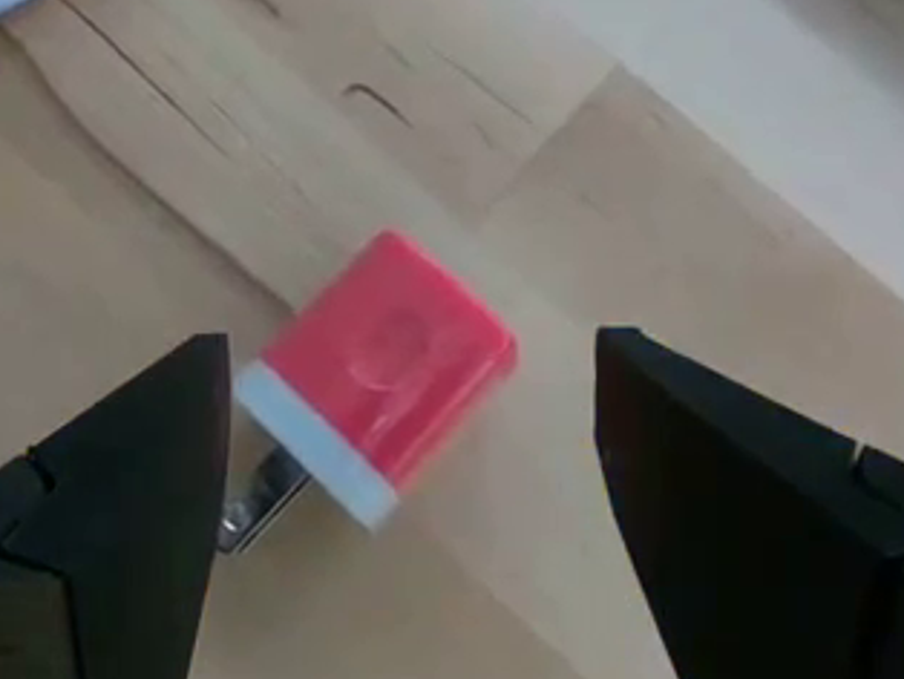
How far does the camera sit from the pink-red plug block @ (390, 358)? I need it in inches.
5.2 inches
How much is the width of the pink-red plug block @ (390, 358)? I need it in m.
0.033 meters
